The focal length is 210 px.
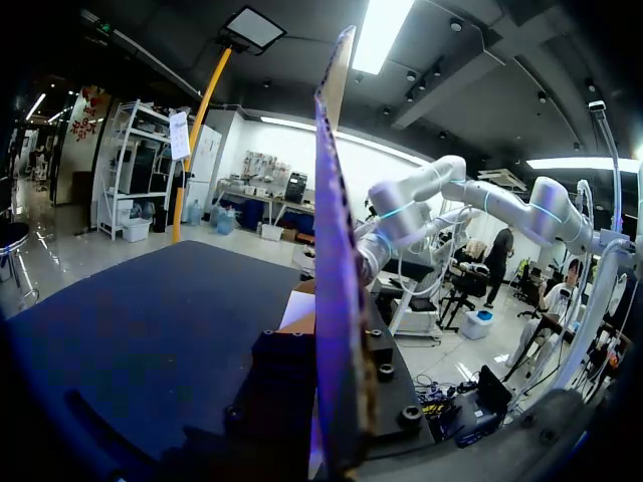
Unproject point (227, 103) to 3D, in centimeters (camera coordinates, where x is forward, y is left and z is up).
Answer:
(395.8, 226.6, 311.9)

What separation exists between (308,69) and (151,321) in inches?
167.46

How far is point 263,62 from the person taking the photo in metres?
2.901

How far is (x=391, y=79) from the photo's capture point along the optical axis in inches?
107.53

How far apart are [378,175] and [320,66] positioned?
9.170ft

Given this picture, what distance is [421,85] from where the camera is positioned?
7.844ft

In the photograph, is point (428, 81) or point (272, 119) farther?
point (272, 119)

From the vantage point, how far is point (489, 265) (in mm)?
2454

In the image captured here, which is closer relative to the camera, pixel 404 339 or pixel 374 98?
pixel 404 339

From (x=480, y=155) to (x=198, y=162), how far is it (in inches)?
255.36

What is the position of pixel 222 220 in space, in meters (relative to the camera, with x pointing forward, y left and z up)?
(3.507, 1.805, 0.269)

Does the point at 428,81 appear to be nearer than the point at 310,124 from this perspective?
Yes

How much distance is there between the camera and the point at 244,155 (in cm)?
464.6

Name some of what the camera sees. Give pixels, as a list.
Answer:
- board (337, 251)

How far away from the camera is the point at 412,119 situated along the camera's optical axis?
338.8 cm

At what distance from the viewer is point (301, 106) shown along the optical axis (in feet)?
13.349

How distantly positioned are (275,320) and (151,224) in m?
3.420

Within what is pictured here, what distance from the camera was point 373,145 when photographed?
4561 mm
